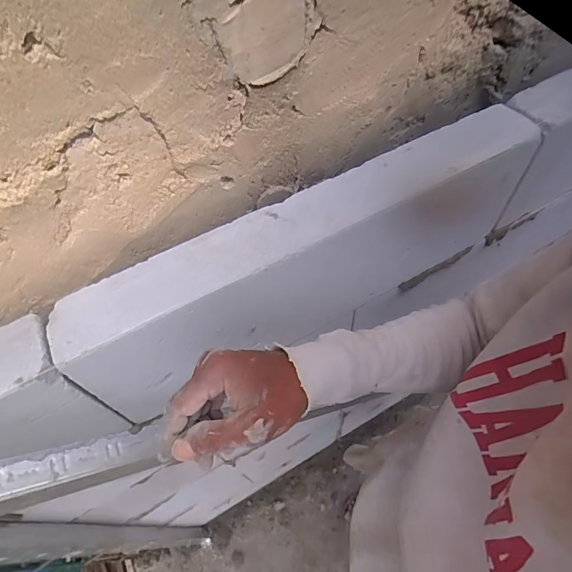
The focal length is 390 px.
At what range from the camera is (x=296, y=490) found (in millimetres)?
1384

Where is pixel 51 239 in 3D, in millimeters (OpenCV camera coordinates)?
(-233, -46, 387)

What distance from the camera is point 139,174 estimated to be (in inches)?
15.12

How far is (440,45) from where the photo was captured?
463mm

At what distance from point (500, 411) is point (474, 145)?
313 mm

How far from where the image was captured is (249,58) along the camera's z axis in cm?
35.0

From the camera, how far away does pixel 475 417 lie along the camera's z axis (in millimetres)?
350

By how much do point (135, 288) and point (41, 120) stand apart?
157 millimetres

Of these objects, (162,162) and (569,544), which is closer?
(569,544)

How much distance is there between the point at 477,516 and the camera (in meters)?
0.332

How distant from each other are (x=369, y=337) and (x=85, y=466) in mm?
292

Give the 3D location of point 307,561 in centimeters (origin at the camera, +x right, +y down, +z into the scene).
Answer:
(7.1, 89.9, 127.3)

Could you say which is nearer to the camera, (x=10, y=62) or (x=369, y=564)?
(x=10, y=62)

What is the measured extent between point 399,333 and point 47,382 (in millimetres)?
340

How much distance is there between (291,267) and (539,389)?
0.790 feet

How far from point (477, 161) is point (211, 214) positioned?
1.050ft

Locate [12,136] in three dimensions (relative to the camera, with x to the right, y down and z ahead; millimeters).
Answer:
(-210, -115, 299)

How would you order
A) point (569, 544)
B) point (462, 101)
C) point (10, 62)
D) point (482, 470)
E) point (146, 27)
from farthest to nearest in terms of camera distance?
point (462, 101) → point (482, 470) → point (146, 27) → point (10, 62) → point (569, 544)

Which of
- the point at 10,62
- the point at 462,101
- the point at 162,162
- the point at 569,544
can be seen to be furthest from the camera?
the point at 462,101

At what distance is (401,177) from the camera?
448 millimetres

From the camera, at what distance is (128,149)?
0.360m

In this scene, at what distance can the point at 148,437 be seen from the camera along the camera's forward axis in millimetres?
407

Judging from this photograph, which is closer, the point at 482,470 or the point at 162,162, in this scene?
the point at 482,470
